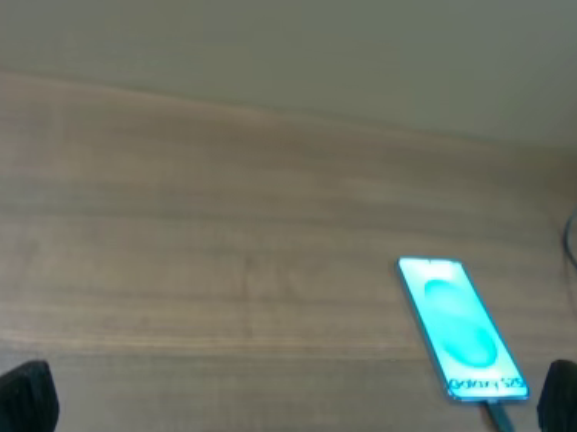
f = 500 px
Work out how far the spot at 211,400 is from the spot at 505,338. (Unit: millimeters) No need to be exact. Leave out the unit.
260

For my depth test, please say which of the spot at 3,16 and the spot at 314,116 is the farther object.
spot at 314,116

Please verify whether the lens is less than 60 millimetres from the spot at 6,377. Yes or no?
no

Is the spot at 110,388 nearer to the point the photo was taken from than the spot at 505,338? Yes or no?
yes

Of the spot at 211,400 and the spot at 533,33, which has the smaller depth?
spot at 211,400

How far is it from the spot at 533,33 over to the spot at 110,388, in millimeters? No need to be exact. Leave out the unit.
656

